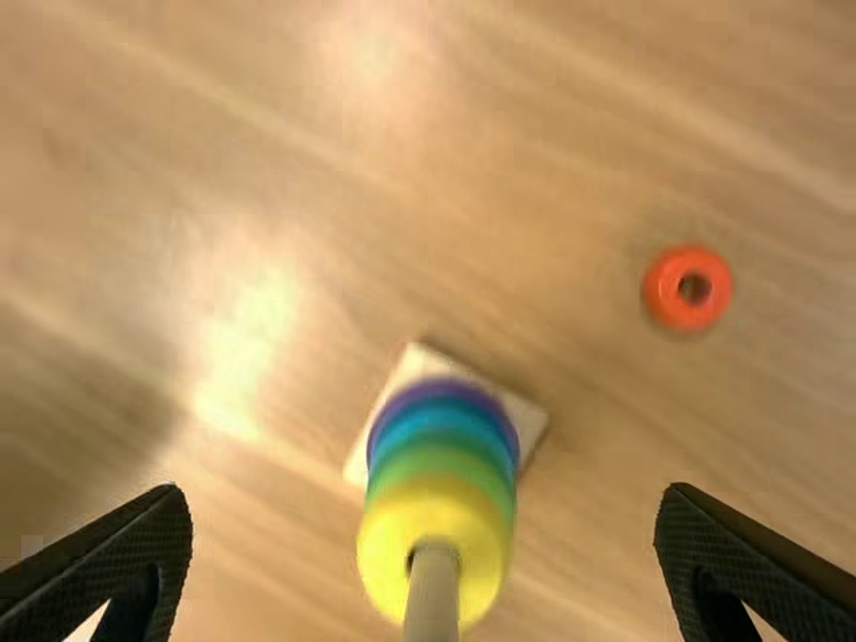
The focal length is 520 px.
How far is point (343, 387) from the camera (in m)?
0.299
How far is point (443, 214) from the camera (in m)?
0.290
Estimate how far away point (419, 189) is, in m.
0.289
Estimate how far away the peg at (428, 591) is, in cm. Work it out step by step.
Actual span ≈ 1.3 cm
Opposite edges: (409, 591), (457, 592)
Apparent span = √((457 - 409)² + (592 - 591)²) = 48 px
Depth = focal length · actual span / apparent span = 520 · 1.3 / 48 = 14.1 cm
